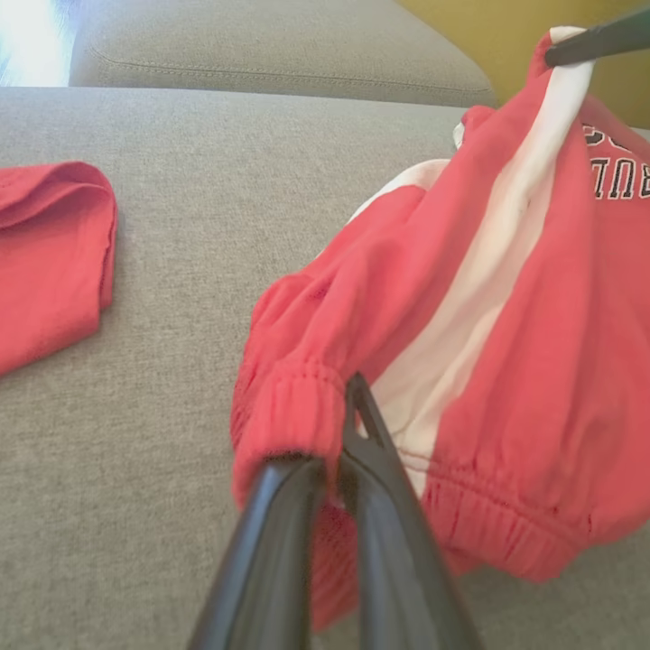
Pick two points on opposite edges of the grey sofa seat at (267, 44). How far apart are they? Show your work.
True span: about 52.1 cm
Endpoints: (77, 34), (464, 55)
Span in the image = sqrt((464 - 77)^2 + (55 - 34)^2) = 388 px
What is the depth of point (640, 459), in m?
0.12
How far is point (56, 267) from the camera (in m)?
0.16
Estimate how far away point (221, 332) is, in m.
0.16
